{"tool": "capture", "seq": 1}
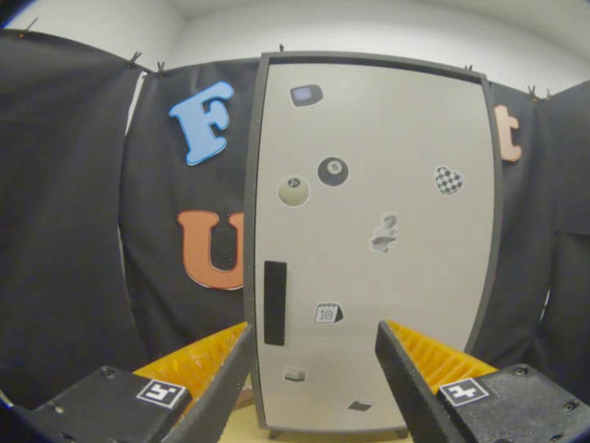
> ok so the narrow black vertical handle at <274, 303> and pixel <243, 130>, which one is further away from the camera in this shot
Pixel <243, 130>.
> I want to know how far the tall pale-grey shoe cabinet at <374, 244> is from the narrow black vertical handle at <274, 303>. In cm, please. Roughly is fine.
Around 16 cm.
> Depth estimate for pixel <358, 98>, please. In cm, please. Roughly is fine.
Around 34 cm.
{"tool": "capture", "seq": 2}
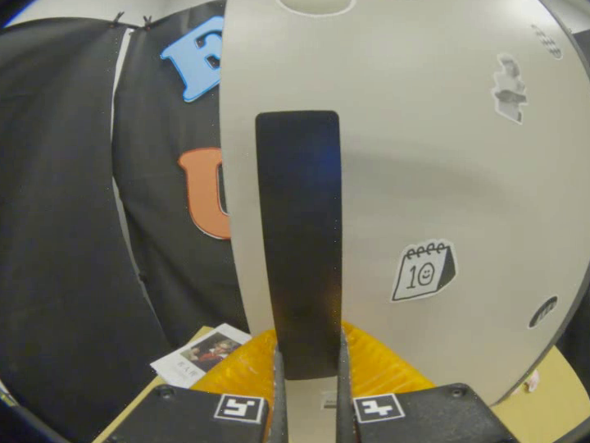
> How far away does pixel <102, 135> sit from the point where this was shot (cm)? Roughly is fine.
Around 67 cm.
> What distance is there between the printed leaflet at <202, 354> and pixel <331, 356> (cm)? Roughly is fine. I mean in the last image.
Around 18 cm.
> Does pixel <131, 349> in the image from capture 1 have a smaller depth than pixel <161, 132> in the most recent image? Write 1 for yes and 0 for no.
0
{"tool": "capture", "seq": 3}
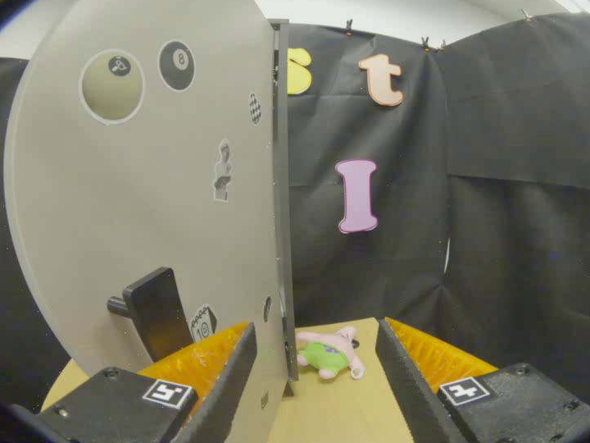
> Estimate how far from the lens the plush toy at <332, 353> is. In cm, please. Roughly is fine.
Around 66 cm.
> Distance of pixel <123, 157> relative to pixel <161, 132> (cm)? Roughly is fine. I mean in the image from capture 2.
Around 17 cm.
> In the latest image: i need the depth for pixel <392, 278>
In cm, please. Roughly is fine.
Around 111 cm.
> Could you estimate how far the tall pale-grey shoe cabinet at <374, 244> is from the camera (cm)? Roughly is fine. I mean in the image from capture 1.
Around 34 cm.
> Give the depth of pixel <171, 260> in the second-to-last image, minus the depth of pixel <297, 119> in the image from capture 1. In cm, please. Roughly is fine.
39 cm.
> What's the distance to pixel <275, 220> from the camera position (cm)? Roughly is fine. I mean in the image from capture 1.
Around 35 cm.
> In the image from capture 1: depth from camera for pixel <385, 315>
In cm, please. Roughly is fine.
Around 34 cm.
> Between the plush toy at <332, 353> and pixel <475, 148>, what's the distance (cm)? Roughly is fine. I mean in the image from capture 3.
Around 100 cm.
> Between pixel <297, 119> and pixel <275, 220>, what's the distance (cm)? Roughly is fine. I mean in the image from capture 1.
Around 16 cm.
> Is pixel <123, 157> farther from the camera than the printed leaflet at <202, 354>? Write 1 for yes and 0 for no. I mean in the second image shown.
1
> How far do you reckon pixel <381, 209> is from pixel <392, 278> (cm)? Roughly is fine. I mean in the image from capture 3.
Around 36 cm.
